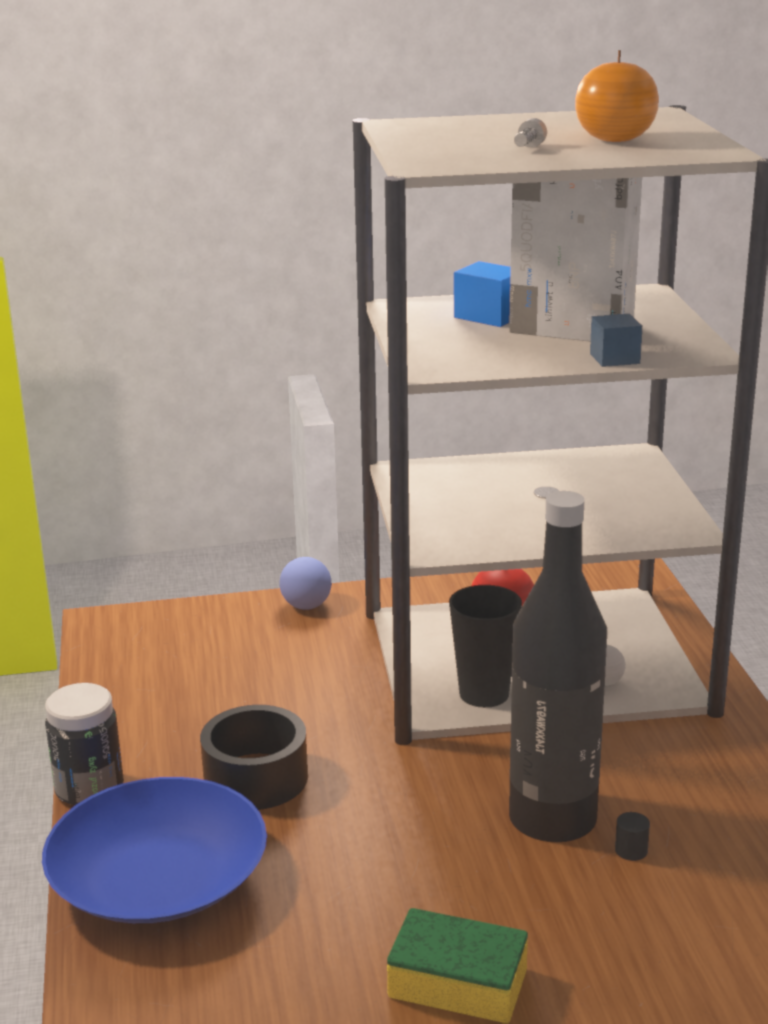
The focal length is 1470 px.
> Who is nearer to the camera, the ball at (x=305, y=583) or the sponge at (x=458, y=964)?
the sponge
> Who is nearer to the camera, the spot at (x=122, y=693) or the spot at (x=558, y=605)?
the spot at (x=558, y=605)
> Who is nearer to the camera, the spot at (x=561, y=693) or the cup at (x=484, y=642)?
the spot at (x=561, y=693)
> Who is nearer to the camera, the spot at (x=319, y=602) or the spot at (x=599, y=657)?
the spot at (x=599, y=657)
